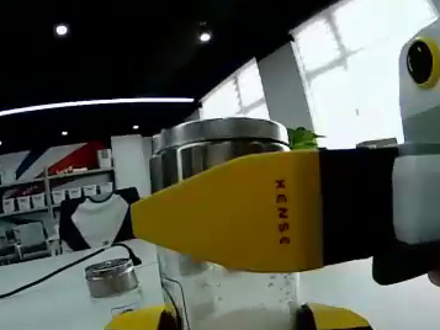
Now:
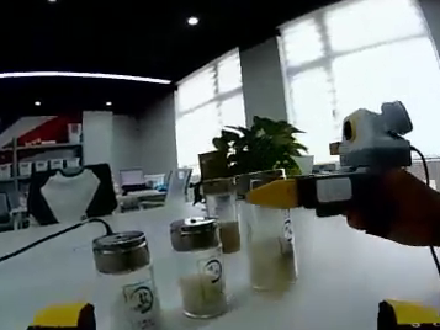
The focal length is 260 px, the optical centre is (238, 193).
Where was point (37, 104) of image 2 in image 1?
[64, 133]
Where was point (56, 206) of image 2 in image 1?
[86, 232]
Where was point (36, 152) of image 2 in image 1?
[68, 180]
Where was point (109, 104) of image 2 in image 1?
[136, 127]
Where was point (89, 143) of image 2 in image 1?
[120, 167]
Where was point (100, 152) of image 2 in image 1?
[132, 175]
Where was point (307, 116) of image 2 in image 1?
[329, 119]
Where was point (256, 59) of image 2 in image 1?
[275, 67]
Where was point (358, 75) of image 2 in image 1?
[375, 70]
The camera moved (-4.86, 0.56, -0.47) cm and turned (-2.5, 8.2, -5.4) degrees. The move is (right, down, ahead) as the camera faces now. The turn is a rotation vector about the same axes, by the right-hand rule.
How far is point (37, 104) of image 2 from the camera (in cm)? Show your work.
Same point in image 1: (64, 133)
Lens distortion: too large to triangulate
Depth ≈ 361.7 cm
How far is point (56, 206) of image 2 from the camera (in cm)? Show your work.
Same point in image 1: (86, 232)
Lens distortion: too large to triangulate
Depth ≈ 99.6 cm
